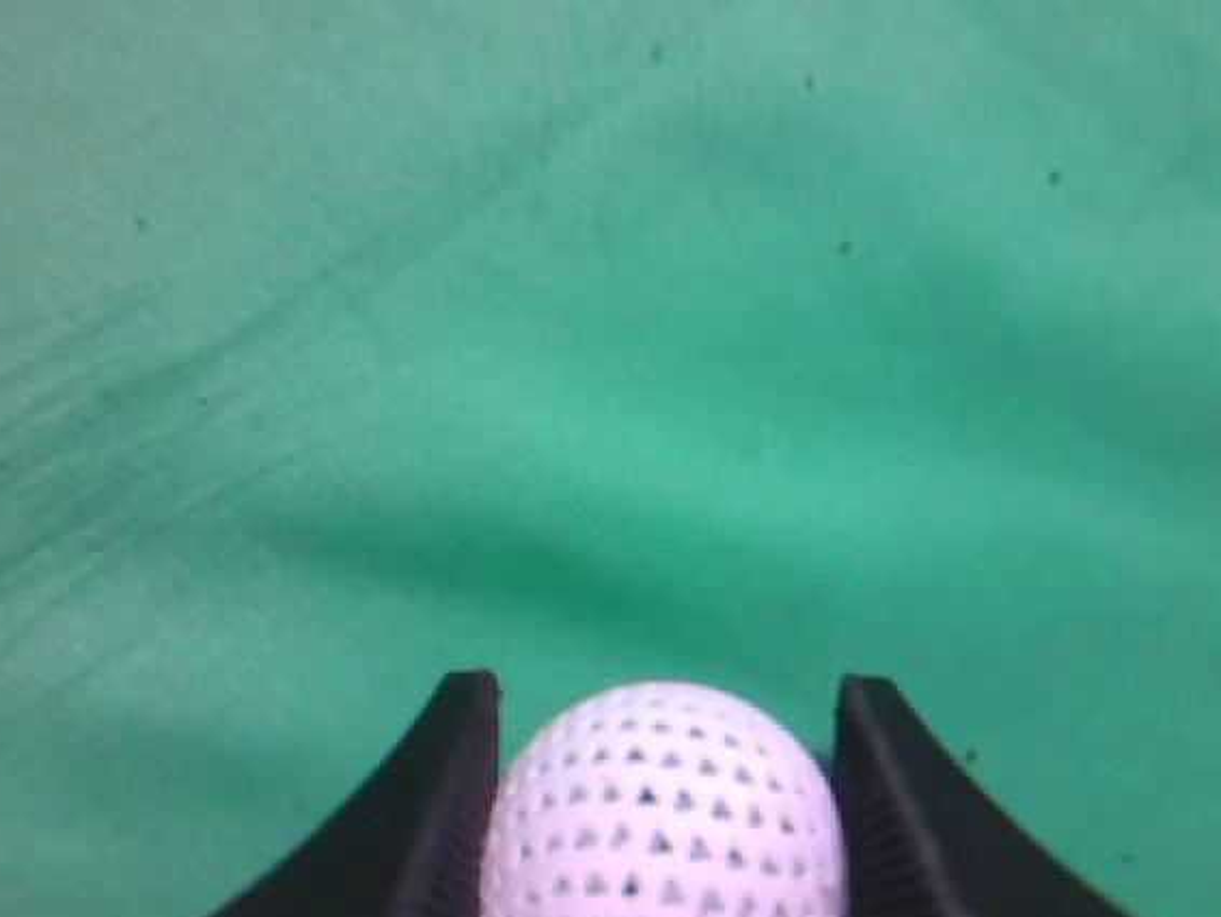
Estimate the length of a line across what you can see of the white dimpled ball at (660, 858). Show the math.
Physical size ≈ 3.4 cm
Opposite edges: (484, 858), (842, 858)
Size in the image = 842 − 484 = 358 px
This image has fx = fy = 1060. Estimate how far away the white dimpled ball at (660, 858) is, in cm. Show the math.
Depth = focal length × physical size ÷ size in the image = 1060 × 3.4 ÷ 358 = 10.1 cm
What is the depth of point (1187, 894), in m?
0.143
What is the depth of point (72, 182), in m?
0.142
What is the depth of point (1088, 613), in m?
0.141
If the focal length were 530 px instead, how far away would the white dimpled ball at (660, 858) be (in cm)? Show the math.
Depth = focal length × physical size ÷ size in the image = 530 × 3.4 ÷ 358 = 5.0 cm
